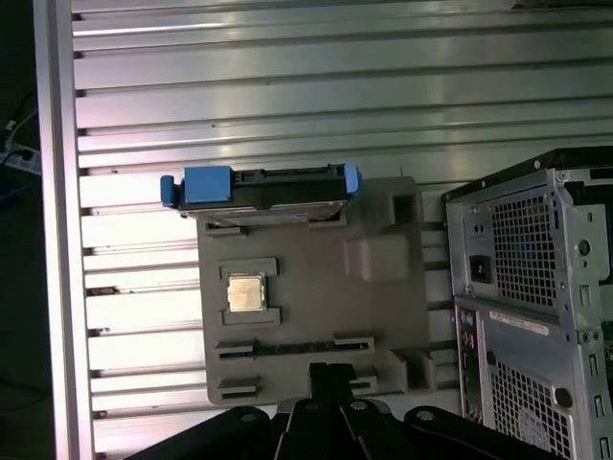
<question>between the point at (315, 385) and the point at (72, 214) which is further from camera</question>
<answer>The point at (72, 214).</answer>
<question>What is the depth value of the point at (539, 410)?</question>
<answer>Around 0.245 m.</answer>
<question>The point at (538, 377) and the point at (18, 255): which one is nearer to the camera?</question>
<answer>The point at (538, 377).</answer>
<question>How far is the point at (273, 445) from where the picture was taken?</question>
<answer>Around 0.107 m.</answer>
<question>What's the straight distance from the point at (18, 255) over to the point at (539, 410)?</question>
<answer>Around 1.411 m.</answer>
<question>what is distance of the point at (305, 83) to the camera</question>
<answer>Around 0.385 m.</answer>
